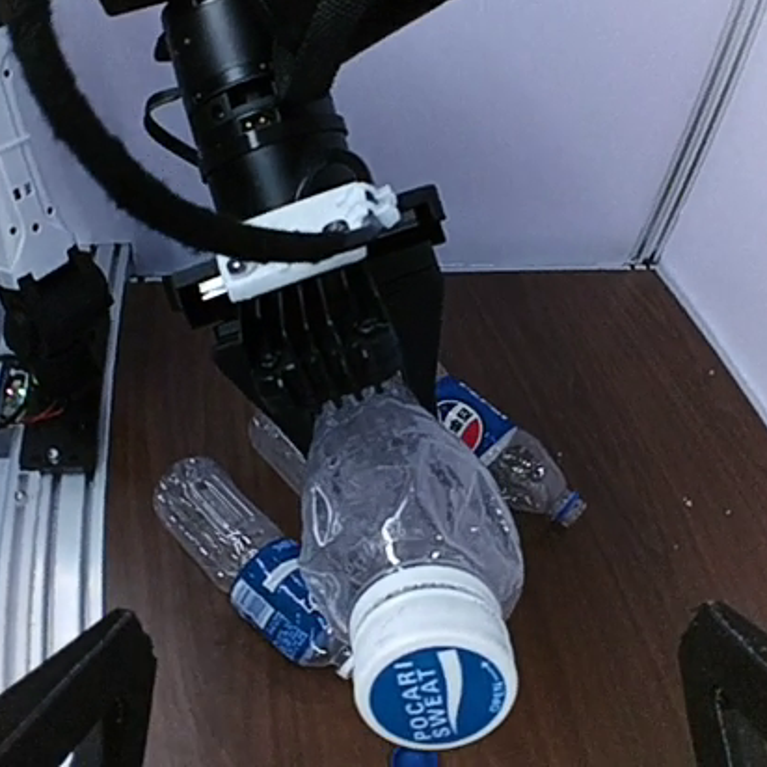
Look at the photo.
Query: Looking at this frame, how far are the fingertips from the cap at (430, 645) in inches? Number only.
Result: 0.2
